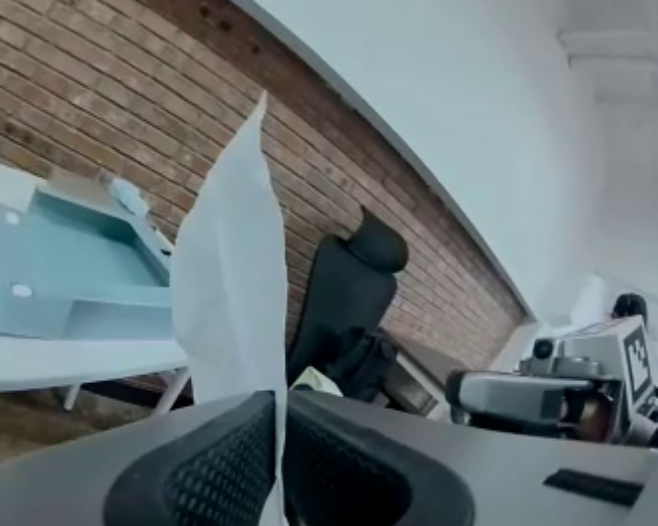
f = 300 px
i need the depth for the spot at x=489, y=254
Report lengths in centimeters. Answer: 170.0
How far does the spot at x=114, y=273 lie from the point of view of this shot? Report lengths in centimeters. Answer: 40.2
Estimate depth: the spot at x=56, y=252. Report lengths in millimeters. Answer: 332
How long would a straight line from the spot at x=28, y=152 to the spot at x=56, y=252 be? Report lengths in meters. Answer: 0.542
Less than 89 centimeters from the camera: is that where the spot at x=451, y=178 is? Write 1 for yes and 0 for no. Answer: 0
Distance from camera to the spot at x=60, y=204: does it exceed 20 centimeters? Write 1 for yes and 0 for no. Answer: 1
